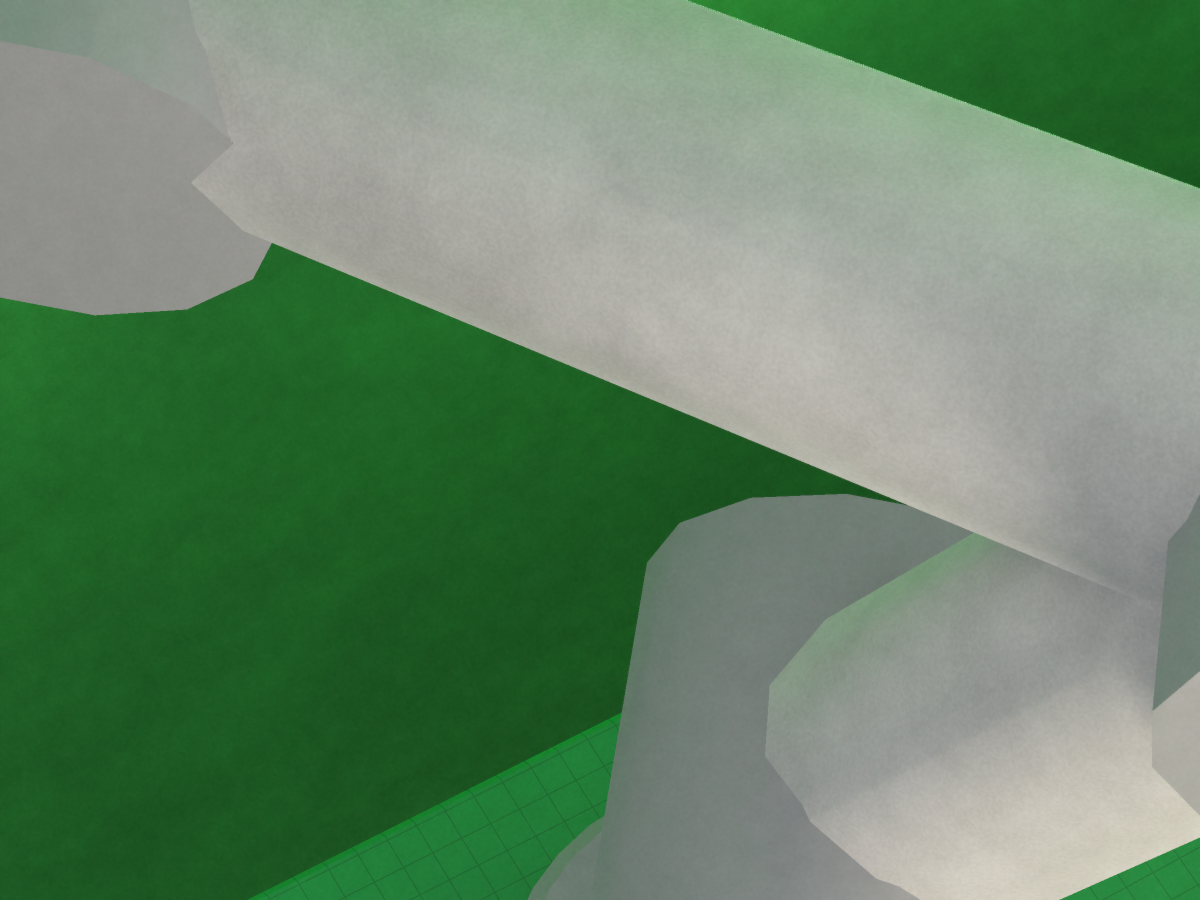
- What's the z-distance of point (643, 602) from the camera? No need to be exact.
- Roughly 0.82 meters.
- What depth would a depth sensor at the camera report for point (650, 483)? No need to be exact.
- Roughly 1.40 meters from the viewpoint.
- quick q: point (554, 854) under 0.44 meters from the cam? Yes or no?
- no
